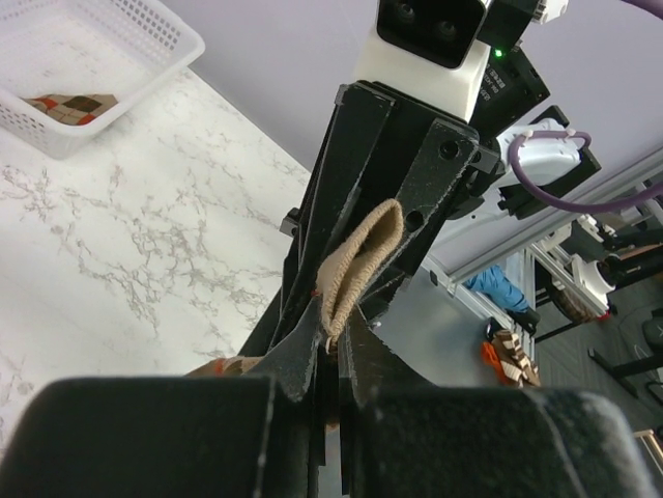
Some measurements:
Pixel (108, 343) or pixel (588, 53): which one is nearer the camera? Pixel (108, 343).
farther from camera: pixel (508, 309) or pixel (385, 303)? Pixel (508, 309).
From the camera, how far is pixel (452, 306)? 91.3 centimetres.
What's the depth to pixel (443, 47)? 16.7 centimetres.
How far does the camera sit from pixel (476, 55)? 17.0 centimetres.
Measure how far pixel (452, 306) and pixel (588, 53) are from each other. 53.8 centimetres.
